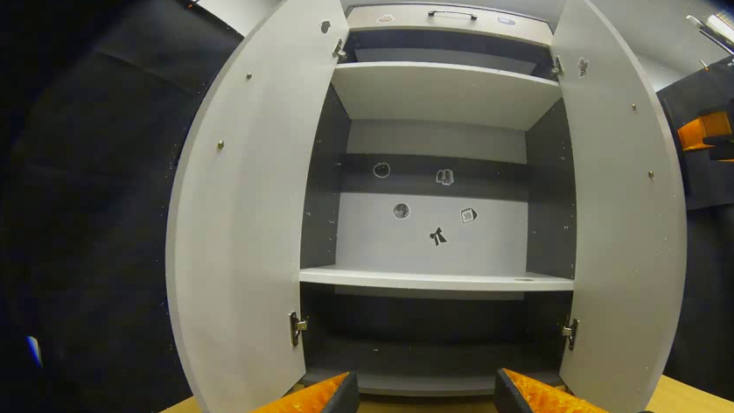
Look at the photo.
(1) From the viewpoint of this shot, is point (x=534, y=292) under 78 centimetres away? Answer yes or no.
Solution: Yes.
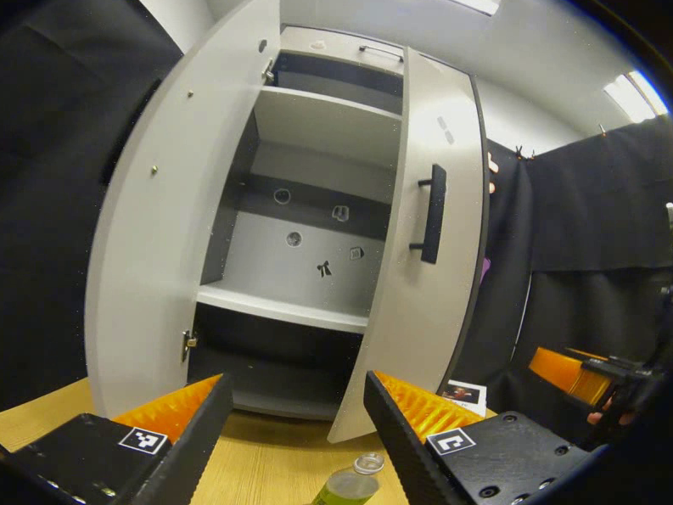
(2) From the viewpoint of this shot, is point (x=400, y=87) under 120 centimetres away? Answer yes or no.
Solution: Yes.
